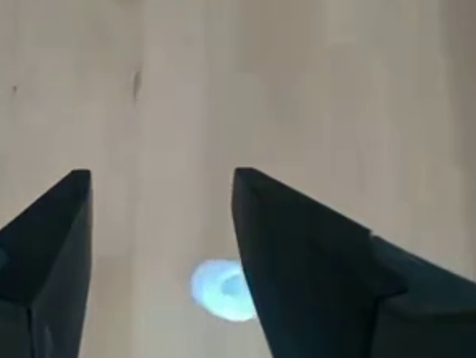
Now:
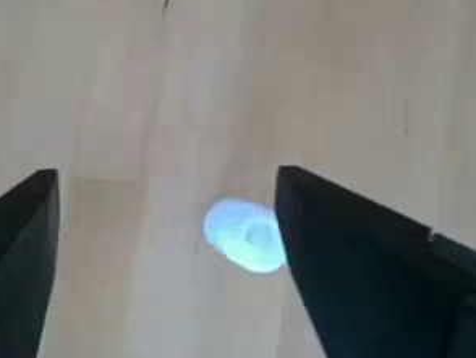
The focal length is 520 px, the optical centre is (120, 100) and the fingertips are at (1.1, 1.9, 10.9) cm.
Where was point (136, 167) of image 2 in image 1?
[126, 237]
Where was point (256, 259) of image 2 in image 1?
[234, 309]
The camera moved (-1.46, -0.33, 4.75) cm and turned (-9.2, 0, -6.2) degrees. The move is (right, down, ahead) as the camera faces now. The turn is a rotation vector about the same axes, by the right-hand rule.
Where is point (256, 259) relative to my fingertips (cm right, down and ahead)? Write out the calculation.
Same point in image 1: (234, 309)
Lens distortion: small
Without the rotation = (234, 309) rotated by (9.2, 0, 6.2) degrees = (211, 228)
Shift in x = 211 − 256 = -45 px
Pixels from centre = 211 − 120 = 91 px
Depth = (focal length × move right − pixels from centre × move ahead) ÷ shift = (520 × (-1.46) − 91 × 4.75) ÷ (-45) = (-759.2 − 432.25) ÷ (-45) = -1191.45 ÷ (-45) = 26.5 cm
Right of the camera = (x − centre x) × depth ÷ focal length = (256 − 120) × 26.5 ÷ 520 = 6.9 cm
Down from the camera = (y − centre y) × depth ÷ focal length = (259 − 100) × 26.5 ÷ 520 = 8.1 cm
Offset = (right, down, depth) − fingertips = (6.9, 8.1, 26.5) − (1.1, 1.9, 10.9) = (5.8, 6.2, 15.6) cm
Between the fingers? no
